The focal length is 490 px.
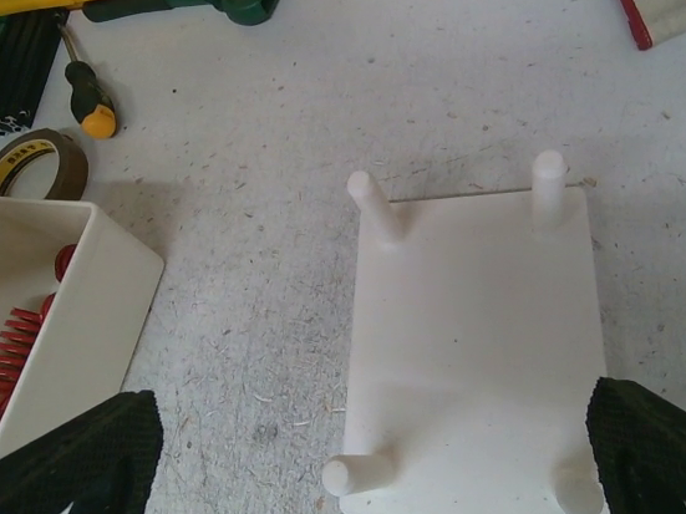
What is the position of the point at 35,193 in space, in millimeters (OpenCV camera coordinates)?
(-257, -53, 409)

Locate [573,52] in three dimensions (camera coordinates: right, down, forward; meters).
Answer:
(0.142, -0.126, 0.287)

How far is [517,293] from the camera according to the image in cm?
24.5

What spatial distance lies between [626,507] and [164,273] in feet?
0.994

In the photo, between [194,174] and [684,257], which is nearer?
[684,257]

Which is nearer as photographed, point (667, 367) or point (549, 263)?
point (667, 367)

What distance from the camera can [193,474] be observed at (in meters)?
0.272

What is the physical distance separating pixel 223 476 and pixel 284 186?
17.8 centimetres

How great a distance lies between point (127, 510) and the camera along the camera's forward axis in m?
0.087

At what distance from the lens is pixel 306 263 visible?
0.973 feet

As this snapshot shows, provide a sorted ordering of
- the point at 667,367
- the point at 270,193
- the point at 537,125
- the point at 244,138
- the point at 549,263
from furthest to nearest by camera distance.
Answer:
1. the point at 244,138
2. the point at 270,193
3. the point at 537,125
4. the point at 549,263
5. the point at 667,367

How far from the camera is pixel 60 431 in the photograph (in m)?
0.076

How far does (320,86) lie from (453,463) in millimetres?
259

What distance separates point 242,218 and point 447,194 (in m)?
0.137

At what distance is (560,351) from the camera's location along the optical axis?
0.228 m

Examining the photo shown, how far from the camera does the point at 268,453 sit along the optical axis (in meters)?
0.262

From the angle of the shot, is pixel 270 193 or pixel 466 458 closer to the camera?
pixel 466 458

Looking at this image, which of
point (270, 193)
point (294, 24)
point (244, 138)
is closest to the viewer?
point (270, 193)

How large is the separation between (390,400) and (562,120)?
186 millimetres

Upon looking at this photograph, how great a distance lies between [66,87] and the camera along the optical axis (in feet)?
1.487

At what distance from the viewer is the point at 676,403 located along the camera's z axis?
206 mm

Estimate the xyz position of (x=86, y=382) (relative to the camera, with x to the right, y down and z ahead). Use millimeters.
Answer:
(-145, 71, 280)

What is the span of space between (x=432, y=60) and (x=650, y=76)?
132mm
